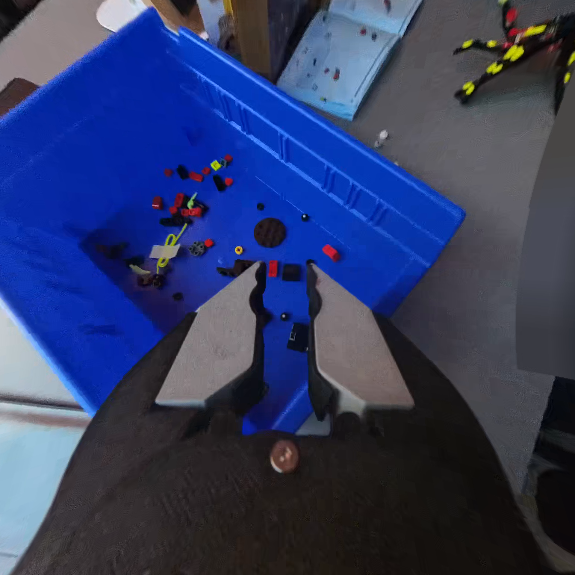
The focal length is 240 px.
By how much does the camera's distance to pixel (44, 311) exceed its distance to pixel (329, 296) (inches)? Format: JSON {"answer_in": 1.8}
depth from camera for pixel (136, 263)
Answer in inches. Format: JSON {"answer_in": 9.6}
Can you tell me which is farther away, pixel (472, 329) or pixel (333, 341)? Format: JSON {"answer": "pixel (472, 329)"}
